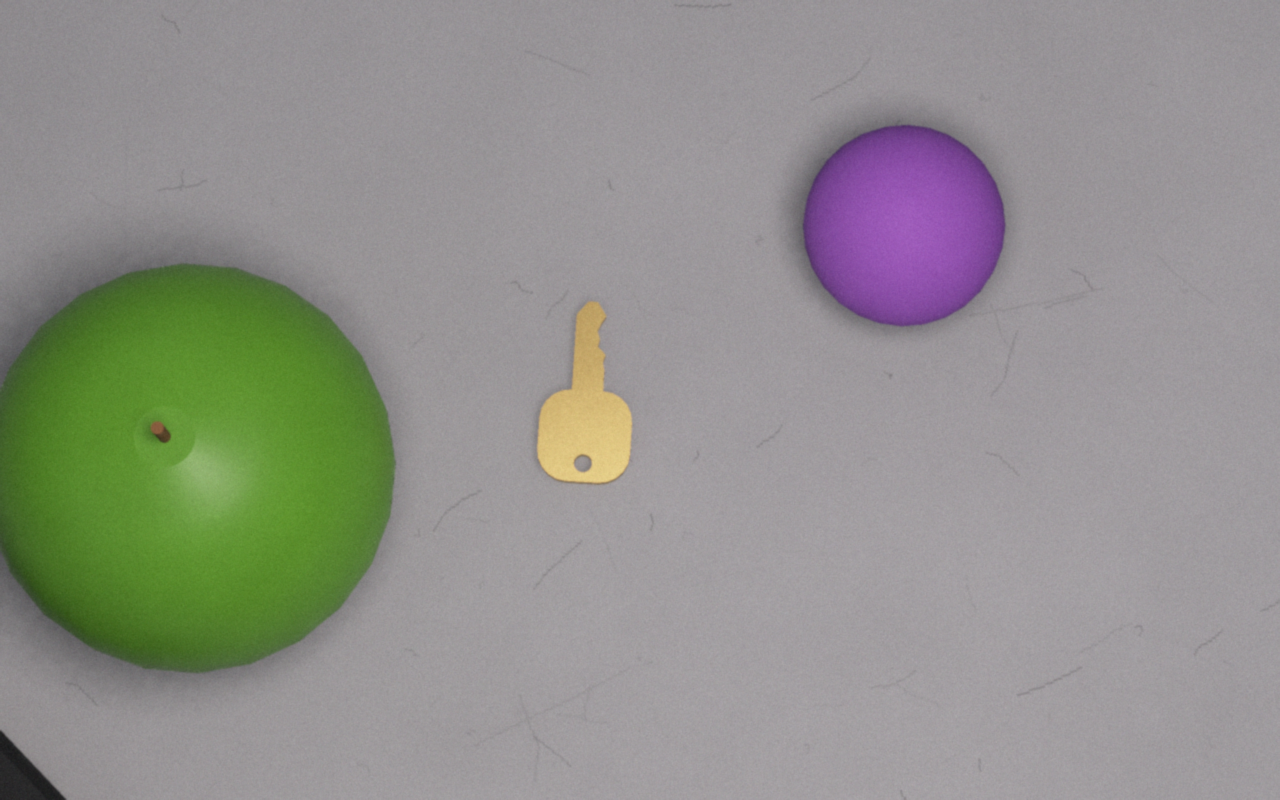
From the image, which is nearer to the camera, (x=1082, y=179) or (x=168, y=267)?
(x=168, y=267)

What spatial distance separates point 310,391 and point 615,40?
12.8cm

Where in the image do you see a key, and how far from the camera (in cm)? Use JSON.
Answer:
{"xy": [585, 415], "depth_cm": 73.5}

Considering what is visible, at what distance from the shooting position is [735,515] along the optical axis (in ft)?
2.409

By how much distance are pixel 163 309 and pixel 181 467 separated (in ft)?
0.111

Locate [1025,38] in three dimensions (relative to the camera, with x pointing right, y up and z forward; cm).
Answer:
(8.5, 8.0, 75.3)

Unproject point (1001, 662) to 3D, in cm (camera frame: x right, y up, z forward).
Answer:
(7.7, -5.6, 72.9)

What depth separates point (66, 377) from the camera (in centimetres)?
66.7

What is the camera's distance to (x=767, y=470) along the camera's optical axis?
736 millimetres

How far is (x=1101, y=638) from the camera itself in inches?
28.73

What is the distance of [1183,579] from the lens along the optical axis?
73.2 cm

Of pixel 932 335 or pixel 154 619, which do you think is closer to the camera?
pixel 154 619

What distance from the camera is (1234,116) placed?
2.461ft

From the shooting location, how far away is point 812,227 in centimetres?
71.6

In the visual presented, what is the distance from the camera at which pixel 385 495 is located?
0.689 meters

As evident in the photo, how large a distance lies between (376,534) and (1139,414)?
171 mm

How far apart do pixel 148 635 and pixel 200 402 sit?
49 millimetres
